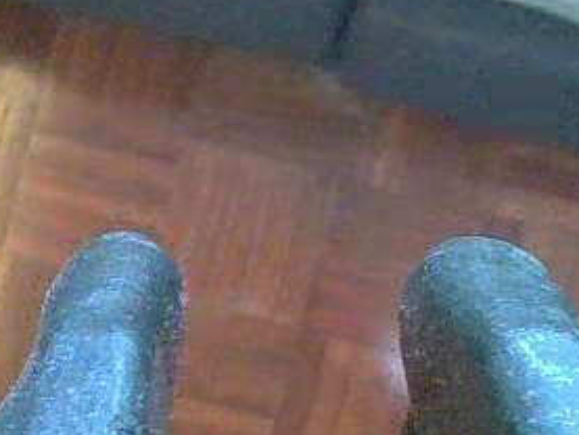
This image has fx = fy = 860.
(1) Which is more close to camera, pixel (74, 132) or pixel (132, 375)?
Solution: pixel (132, 375)
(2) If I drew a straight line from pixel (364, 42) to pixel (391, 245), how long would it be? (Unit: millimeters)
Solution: 250
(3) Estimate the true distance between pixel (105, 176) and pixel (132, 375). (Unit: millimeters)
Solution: 633
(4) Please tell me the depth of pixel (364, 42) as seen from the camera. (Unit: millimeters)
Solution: 470
